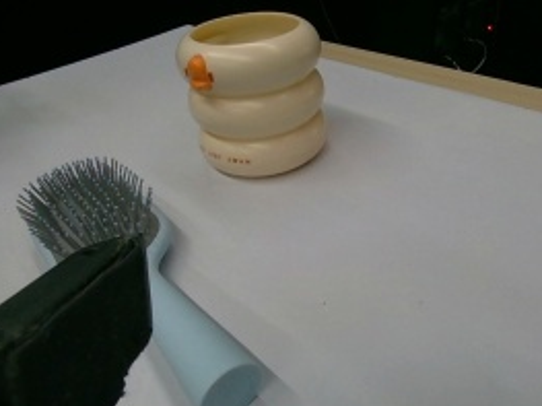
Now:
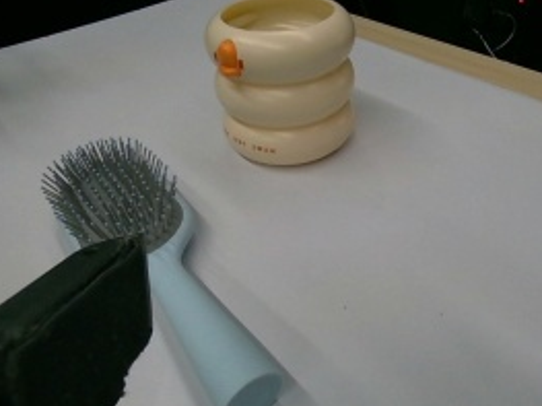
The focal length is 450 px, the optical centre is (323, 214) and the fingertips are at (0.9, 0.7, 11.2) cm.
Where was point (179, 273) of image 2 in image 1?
[157, 280]
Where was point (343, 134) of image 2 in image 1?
[316, 144]
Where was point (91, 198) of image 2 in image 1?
[66, 212]
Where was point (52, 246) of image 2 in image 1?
[26, 262]
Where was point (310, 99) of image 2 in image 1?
[281, 109]
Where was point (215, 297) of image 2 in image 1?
[192, 301]
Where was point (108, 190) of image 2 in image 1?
[83, 203]
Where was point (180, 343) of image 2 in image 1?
[157, 344]
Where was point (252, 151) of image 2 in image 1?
[227, 164]
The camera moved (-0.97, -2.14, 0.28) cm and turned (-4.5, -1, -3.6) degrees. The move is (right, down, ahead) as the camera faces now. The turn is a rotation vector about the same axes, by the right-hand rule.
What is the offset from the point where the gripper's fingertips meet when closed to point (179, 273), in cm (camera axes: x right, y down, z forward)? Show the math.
Match in image 1: (157, 280)
Lens distortion: small
With the camera's turn undone = (157, 280) rotated by (4.5, 1, 3.6) degrees = (164, 234)
Parallax in y = 234 - 273 = -39 px
Pixels from centre = 234 - 214 = 20 px
Depth = (focal length · move down - pixels from centre · move ahead) / parallax = (450 · (-2.14) - 20 · 0.28) / (-39) = (-963 - 5.6) / (-39) = -968.6 / (-39) = 24.8 cm
Right of the camera = (x - centre x) · depth / focal length = (179 - 323) · 24.8 / 450 = -7.9 cm
Down from the camera = (y - centre y) · depth / focal length = (273 - 214) · 24.8 / 450 = 3.3 cm
From the fingertips = (right, down, depth) - fingertips = (-7.9, 3.3, 24.8) - (0.9, 0.7, 11.2) = (-8.8, 2.6, 13.6) cm
Between the fingers? no
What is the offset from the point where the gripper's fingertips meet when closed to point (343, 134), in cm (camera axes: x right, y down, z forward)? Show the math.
Match in image 1: (316, 144)
Lens distortion: small
With the camera's turn undone = (316, 144) rotated by (4.5, 1, 3.6) degrees = (329, 107)
Parallax in y = 107 - 134 = -27 px
Pixels from centre = 107 - 214 = -107 px
Depth = (focal length · move down - pixels from centre · move ahead) / parallax = (450 · (-2.14) - (-107) · 0.28) / (-27) = (-963 - (-29.96)) / (-27) = -933.04 / (-27) = 34.6 cm
Right of the camera = (x - centre x) · depth / focal length = (343 - 323) · 34.6 / 450 = 1.5 cm
Down from the camera = (y - centre y) · depth / focal length = (134 - 214) · 34.6 / 450 = -6.2 cm
From the fingertips = (right, down, depth) - fingertips = (1.5, -6.2, 34.6) - (0.9, 0.7, 11.2) = (0.6, -6.9, 23.4) cm
Between the fingers? no
